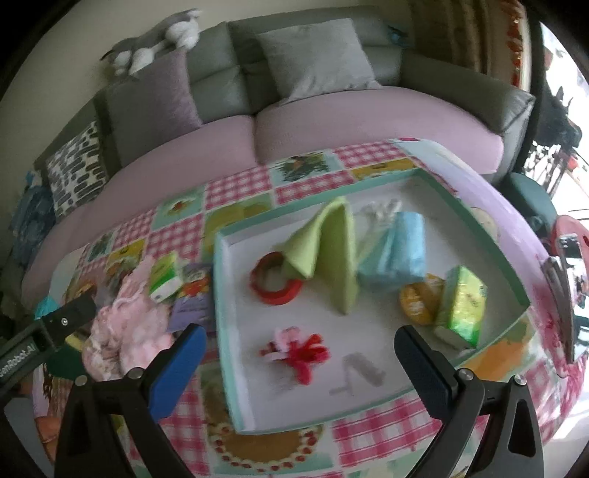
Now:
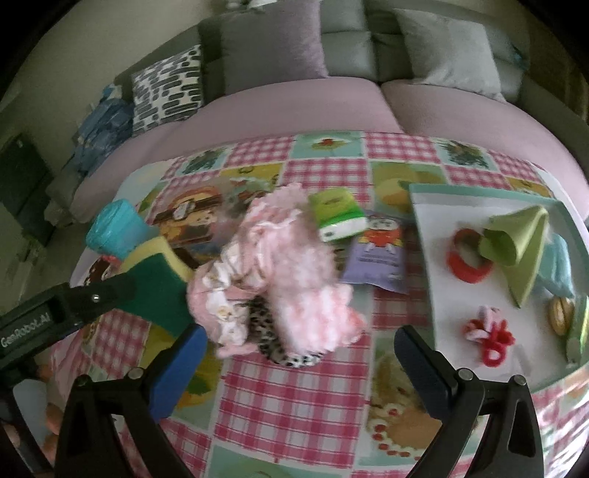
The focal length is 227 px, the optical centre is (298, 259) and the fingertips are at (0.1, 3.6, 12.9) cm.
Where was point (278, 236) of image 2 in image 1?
[134, 306]
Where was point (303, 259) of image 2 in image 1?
[146, 320]
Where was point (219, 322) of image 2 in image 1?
[101, 374]
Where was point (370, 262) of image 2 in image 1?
[185, 311]
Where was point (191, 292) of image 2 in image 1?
[83, 357]
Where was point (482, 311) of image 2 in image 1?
[273, 334]
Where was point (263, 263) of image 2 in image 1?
[113, 331]
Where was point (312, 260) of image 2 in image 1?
[155, 319]
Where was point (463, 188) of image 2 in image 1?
[282, 208]
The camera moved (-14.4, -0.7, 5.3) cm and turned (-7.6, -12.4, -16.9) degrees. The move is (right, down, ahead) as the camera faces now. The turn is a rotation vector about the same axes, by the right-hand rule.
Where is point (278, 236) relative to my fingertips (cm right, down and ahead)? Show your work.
Match in image 1: (134, 306)
Lens distortion: too large to triangulate
Depth by eye ~ 22.7 cm
Right of the camera = (x - centre x) * depth / focal length = (278 - 298) * 22.7 / 227 = -2.0 cm
Down from the camera = (y - centre y) * depth / focal length = (236 - 259) * 22.7 / 227 = -2.3 cm
From the fingertips = (right, down, depth) - fingertips = (-2.0, -2.3, 22.7) - (0.1, 3.6, 12.9) = (-2.1, -5.9, 9.8) cm
If I closed now, would that point be between the fingertips? no
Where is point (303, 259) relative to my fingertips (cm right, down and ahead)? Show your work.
Match in image 1: (146, 320)
Lens distortion: too large to triangulate
Depth by eye ~ 21.2 cm
Right of the camera = (x - centre x) * depth / focal length = (303 - 298) * 21.2 / 227 = 0.5 cm
Down from the camera = (y - centre y) * depth / focal length = (259 - 259) * 21.2 / 227 = 0.0 cm
From the fingertips = (right, down, depth) - fingertips = (0.5, 0.0, 21.2) - (0.1, 3.6, 12.9) = (0.4, -3.6, 8.3) cm
If I closed now, would that point be between the fingertips? no
